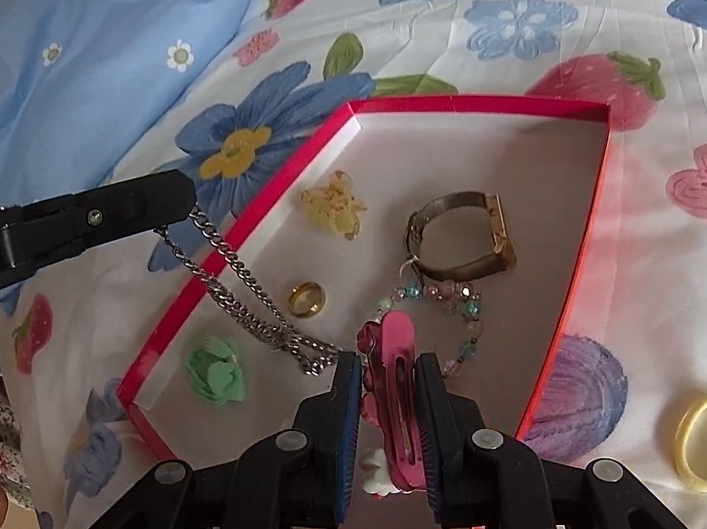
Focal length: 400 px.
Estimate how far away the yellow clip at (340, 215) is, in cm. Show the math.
Real size ≈ 4.1 cm
Opposite edges: (321, 186), (355, 238)
Size in pixels = √((355 − 321)² + (238 − 186)²) = 62 px
Distance = focal length × real size / size in pixels = 400 × 4.1 / 62 = 26.5 cm
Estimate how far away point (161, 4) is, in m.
0.484
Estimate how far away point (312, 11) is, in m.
0.482
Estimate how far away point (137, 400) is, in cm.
21.0
